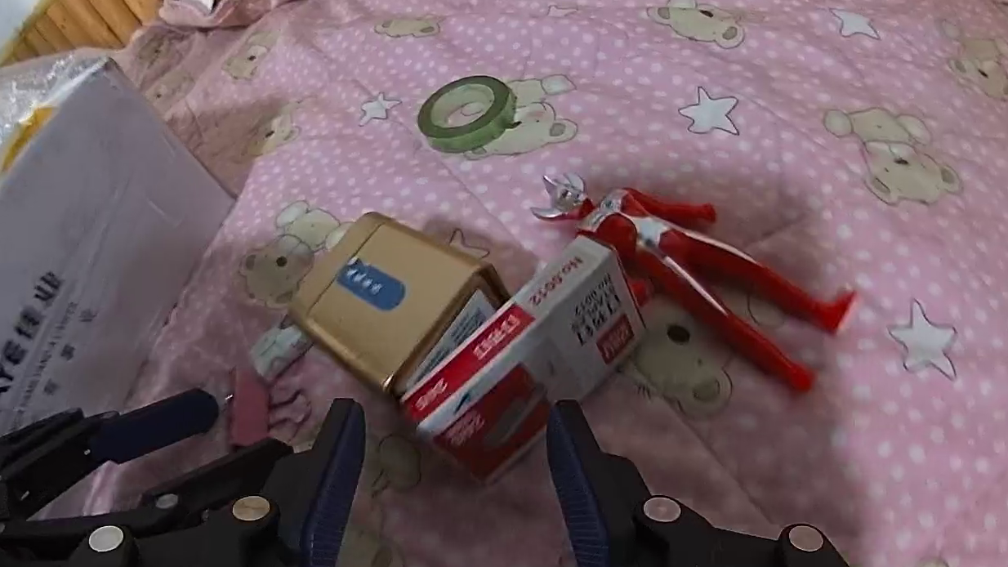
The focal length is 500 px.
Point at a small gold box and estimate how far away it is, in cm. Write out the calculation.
Pixel: (391, 298)
Opposite edges: (337, 360), (445, 245)
Size in pixels = √((445 − 337)² + (360 − 245)²) = 158 px
Real size ≈ 4.4 cm
Depth = focal length × real size ÷ size in pixels = 500 × 4.4 ÷ 158 = 13.9 cm
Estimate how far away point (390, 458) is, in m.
0.161
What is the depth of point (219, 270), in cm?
25.5
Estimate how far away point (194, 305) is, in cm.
24.8
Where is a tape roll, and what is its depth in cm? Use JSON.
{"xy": [487, 92], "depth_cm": 23.9}
